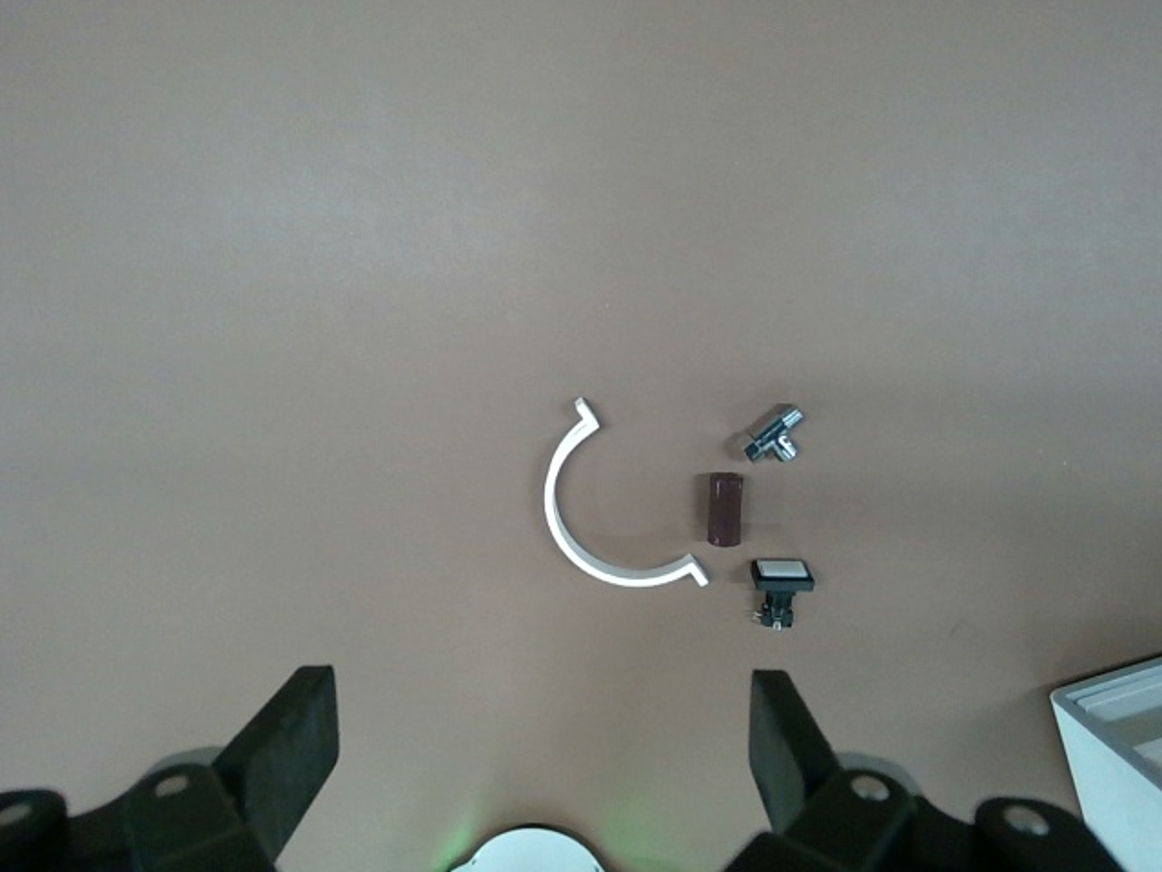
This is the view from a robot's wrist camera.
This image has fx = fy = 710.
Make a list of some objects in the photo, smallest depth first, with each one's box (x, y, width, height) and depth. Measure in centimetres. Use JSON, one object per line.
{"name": "brown cylinder", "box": [708, 472, 36, 75], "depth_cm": 60.5}
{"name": "white curved plastic handle", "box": [543, 398, 165, 191], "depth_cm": 63.1}
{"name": "white plastic box", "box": [1051, 658, 111, 214], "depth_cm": 64.4}

